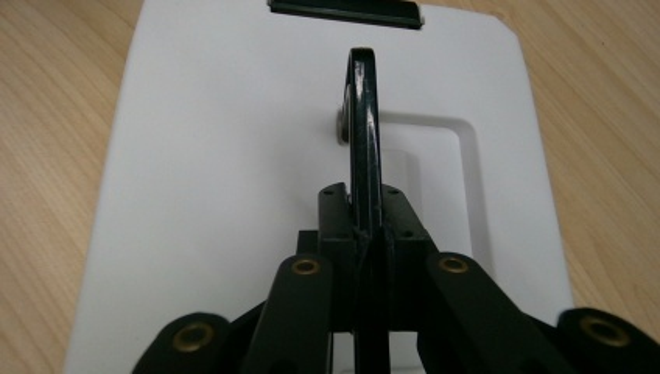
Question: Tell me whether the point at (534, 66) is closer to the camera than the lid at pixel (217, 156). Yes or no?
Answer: no

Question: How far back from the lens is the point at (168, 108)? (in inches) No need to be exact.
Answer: The depth is 6 in.

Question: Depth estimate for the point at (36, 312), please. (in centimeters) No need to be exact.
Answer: Estimated at 13 cm.

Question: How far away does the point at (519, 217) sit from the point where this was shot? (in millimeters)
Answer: Depth: 152 mm.

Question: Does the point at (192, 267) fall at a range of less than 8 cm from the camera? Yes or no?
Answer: no

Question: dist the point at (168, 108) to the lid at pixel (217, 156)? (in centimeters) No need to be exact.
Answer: That's roughly 3 cm.

